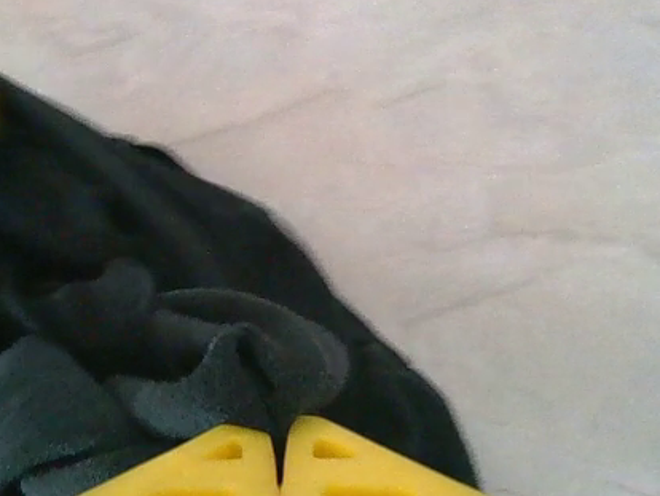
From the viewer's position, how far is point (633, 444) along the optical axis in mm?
256

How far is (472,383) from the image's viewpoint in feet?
0.922

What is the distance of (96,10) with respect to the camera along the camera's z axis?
52.0cm

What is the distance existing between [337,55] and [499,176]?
148 mm

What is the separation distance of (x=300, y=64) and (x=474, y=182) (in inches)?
6.07

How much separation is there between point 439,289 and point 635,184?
0.356ft

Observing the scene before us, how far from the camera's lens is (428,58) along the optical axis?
0.395 meters

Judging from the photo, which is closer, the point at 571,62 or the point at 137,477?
the point at 137,477

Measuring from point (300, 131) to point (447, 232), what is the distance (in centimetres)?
11.8

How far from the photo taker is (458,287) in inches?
12.08

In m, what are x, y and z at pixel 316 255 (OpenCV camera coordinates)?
(-0.008, 0.004, 0.334)

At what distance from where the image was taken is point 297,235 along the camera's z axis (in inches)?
13.49

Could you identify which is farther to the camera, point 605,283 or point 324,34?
point 324,34

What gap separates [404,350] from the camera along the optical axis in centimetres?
29.5

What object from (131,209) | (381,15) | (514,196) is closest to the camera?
(131,209)

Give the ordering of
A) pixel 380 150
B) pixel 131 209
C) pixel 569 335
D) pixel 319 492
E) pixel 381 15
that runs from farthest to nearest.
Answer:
1. pixel 381 15
2. pixel 380 150
3. pixel 569 335
4. pixel 131 209
5. pixel 319 492

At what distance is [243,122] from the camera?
1.320ft

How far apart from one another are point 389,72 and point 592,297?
0.186m

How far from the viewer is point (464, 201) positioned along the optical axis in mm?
332

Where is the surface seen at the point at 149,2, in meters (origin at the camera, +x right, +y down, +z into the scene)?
(-0.152, -0.207, 0.507)

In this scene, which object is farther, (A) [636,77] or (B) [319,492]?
(A) [636,77]

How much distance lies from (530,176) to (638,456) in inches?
5.57

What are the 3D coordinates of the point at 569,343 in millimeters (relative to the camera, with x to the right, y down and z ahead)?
(102, 41, 282)
